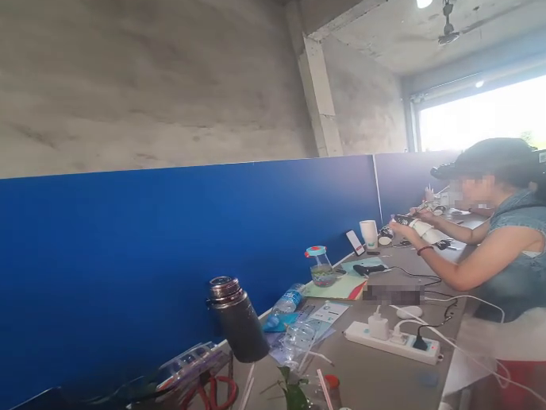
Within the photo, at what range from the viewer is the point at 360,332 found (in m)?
0.500

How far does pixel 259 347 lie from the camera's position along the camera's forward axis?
536 millimetres

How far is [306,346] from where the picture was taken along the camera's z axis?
49.7 centimetres

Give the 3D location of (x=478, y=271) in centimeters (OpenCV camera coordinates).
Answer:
(57.0, 24.0, 59.4)

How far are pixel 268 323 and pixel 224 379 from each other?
18.3cm

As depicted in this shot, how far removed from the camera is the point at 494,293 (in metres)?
0.643

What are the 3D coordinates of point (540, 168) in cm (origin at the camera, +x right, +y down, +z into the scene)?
(76.5, -14.4, 64.9)

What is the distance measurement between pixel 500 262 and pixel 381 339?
1.411ft

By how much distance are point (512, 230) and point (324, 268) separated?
1.835 ft

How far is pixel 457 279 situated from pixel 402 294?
166 mm

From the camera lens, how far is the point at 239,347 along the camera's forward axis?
524 millimetres

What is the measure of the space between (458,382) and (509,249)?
0.973m

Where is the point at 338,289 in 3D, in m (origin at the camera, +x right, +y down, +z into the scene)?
(0.226, 0.382, 0.788)

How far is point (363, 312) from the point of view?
62.7 cm

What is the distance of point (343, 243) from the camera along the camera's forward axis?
3.643 ft

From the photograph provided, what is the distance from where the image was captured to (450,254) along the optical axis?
912mm

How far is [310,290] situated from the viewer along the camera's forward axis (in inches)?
32.67

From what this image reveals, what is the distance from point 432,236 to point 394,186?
2.720 ft
